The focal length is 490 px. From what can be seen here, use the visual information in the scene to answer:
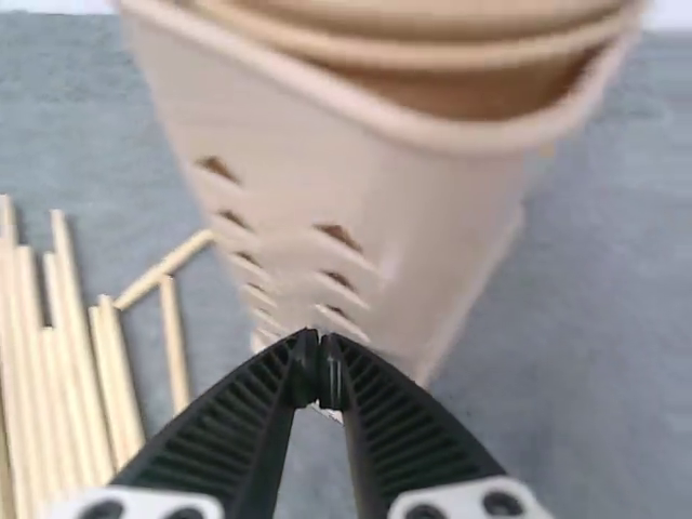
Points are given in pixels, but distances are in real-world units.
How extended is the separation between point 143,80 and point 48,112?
0.056m

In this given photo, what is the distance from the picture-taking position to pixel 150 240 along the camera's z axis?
0.236 m

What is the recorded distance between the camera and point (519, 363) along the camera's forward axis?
0.212 metres

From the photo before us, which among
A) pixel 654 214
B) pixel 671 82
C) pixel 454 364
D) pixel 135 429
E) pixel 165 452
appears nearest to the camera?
pixel 165 452

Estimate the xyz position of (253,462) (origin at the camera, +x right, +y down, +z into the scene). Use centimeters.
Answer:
(-1.8, 3.5, 8.5)

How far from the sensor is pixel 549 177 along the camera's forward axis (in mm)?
267

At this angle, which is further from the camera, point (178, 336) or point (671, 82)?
point (671, 82)

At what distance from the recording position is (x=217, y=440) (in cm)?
8.9

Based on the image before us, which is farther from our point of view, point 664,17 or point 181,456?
point 664,17

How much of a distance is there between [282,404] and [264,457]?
0.63 inches

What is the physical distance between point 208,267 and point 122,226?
1.96 inches

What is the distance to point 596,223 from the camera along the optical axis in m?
0.253

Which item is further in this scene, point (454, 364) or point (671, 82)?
point (671, 82)

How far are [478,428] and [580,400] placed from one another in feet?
0.151

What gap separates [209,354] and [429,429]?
0.458 ft

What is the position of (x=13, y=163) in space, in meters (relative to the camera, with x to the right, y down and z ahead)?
(-0.181, -0.051, 0.257)

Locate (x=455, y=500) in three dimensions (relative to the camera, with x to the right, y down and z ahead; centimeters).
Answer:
(1.5, 3.6, 7.4)

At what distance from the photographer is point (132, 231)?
0.239m

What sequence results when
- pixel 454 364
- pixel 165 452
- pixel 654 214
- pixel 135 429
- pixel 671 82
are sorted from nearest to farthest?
pixel 165 452
pixel 135 429
pixel 454 364
pixel 654 214
pixel 671 82

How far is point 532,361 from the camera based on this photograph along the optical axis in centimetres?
21.3

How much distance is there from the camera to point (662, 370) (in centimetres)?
21.4

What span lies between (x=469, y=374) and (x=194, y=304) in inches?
4.95

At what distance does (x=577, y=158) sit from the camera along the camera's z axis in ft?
0.903
